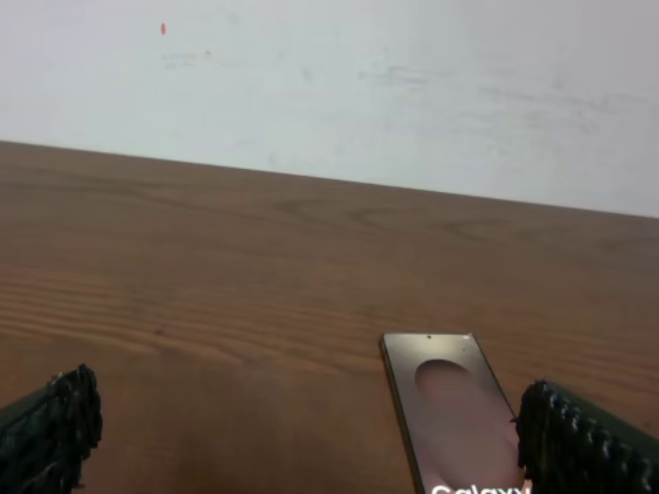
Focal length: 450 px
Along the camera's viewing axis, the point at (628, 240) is 556 millimeters out.
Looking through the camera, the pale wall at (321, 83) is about 530 millimeters away.
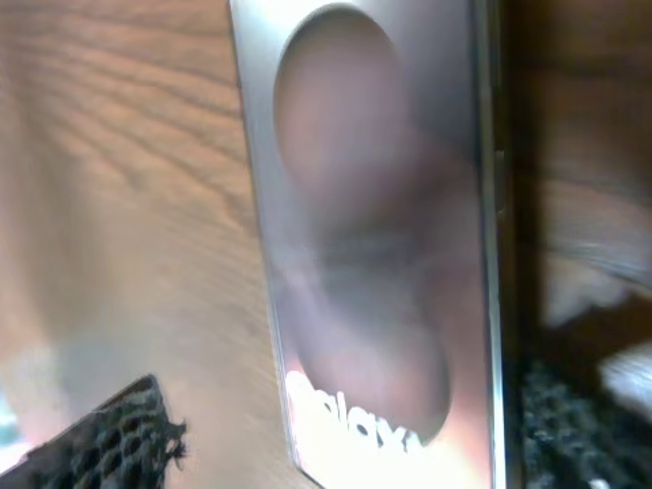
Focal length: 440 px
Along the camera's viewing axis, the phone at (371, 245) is 97 millimeters out.
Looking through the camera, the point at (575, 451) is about 63 millimeters away.
